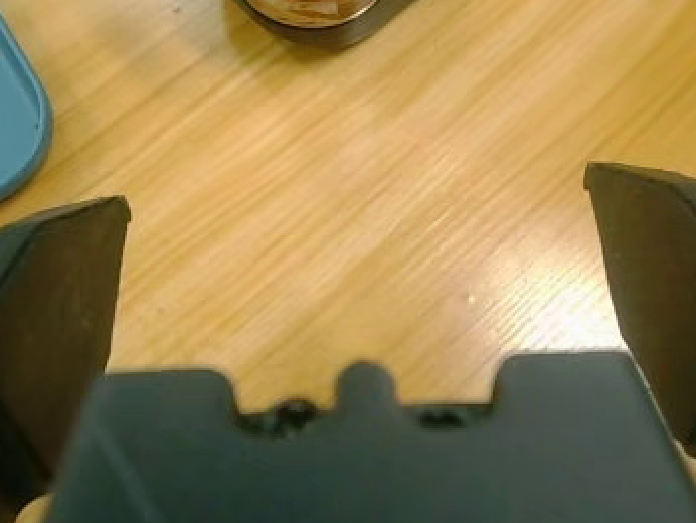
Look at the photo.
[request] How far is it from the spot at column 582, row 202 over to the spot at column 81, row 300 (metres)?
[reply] 0.196 m
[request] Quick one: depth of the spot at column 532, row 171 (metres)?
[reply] 0.239 m
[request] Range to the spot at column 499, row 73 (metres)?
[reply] 0.252 m
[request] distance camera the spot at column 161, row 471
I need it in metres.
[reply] 0.050 m
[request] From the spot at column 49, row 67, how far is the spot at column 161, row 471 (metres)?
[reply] 0.246 m
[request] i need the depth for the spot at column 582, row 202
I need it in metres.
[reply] 0.237 m
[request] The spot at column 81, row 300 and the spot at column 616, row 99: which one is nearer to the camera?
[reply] the spot at column 81, row 300
